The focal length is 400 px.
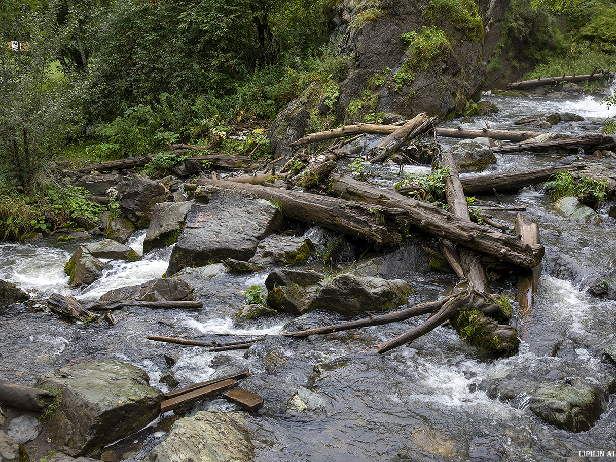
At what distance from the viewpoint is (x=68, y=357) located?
462cm

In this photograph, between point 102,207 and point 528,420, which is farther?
point 102,207

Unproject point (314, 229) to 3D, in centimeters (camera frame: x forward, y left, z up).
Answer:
(766, -13, 2)

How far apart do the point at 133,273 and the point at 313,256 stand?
10.8 ft

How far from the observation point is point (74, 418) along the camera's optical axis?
10.7 feet

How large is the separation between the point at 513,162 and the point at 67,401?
1078 cm

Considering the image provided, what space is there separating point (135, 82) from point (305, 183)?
1485cm

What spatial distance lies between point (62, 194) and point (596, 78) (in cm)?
2896

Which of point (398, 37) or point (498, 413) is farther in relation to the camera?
point (398, 37)

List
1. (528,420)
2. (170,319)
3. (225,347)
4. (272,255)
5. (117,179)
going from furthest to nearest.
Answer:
(117,179), (272,255), (170,319), (225,347), (528,420)

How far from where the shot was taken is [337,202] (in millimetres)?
6966

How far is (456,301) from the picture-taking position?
4.68 m

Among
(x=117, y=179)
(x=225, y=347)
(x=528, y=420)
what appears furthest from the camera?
(x=117, y=179)

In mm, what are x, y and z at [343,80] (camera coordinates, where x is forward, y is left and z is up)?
(14653, -1297, 5496)

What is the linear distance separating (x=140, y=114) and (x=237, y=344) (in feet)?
50.7

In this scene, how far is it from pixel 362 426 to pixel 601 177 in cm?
796

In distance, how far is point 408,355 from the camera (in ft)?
14.7

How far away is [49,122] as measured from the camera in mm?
9746

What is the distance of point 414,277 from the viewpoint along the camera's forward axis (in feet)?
20.4

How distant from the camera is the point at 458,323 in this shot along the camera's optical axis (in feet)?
15.6

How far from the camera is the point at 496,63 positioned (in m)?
27.7

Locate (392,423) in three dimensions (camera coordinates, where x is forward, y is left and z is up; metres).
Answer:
(3.56, -0.75, -1.71)

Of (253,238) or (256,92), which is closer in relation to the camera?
(253,238)
